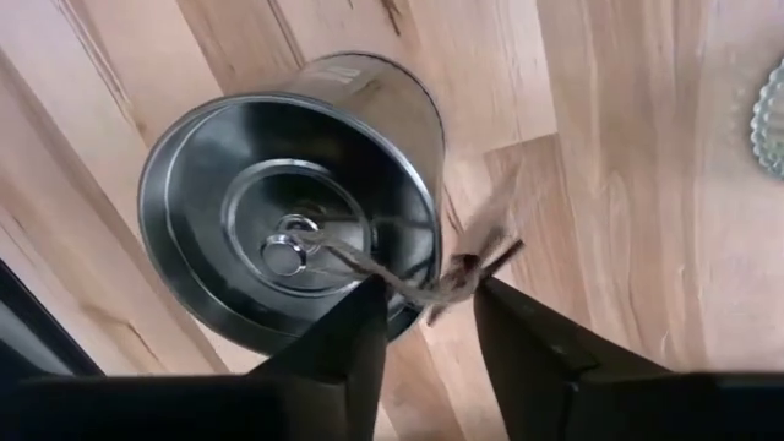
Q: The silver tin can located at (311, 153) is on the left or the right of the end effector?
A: left
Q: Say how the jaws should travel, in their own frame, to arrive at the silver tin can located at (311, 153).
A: left by 0.033 m; up by 0.036 m; forward by 0.007 m
